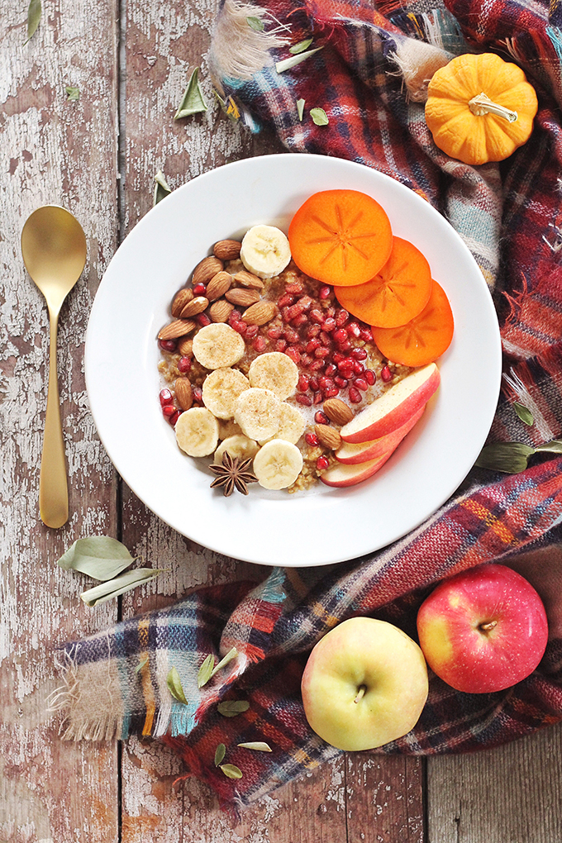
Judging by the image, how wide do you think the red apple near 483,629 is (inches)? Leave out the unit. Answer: 3.0
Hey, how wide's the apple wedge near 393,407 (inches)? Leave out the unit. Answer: 0.9
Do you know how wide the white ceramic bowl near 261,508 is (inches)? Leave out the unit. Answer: 9.5
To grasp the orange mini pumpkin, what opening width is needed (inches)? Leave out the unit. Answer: 2.6
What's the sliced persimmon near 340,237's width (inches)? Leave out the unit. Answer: 2.4
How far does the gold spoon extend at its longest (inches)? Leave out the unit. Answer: 7.8
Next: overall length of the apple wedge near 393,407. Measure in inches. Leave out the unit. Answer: 2.7
